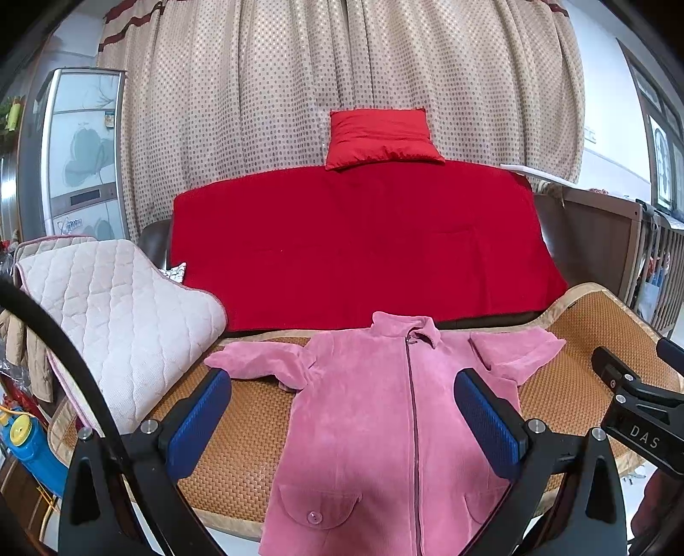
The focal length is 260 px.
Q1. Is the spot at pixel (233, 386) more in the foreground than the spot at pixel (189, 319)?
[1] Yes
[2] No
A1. [1] Yes

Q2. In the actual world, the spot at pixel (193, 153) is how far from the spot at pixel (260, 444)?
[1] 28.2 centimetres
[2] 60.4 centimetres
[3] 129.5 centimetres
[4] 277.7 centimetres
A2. [3] 129.5 centimetres

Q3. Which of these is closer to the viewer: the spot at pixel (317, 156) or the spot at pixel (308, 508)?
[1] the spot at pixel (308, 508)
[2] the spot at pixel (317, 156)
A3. [1] the spot at pixel (308, 508)

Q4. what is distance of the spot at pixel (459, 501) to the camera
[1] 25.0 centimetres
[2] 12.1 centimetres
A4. [1] 25.0 centimetres

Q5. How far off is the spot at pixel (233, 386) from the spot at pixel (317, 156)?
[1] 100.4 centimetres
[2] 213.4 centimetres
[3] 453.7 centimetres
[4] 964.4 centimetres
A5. [1] 100.4 centimetres

